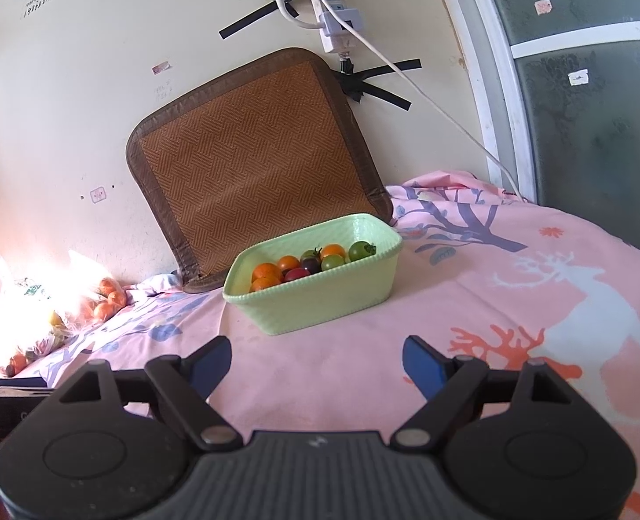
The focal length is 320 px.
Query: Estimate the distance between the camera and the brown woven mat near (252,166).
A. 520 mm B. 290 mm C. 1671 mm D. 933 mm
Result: A
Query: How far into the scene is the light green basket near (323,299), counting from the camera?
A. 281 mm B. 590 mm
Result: A
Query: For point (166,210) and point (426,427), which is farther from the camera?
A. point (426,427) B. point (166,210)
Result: B
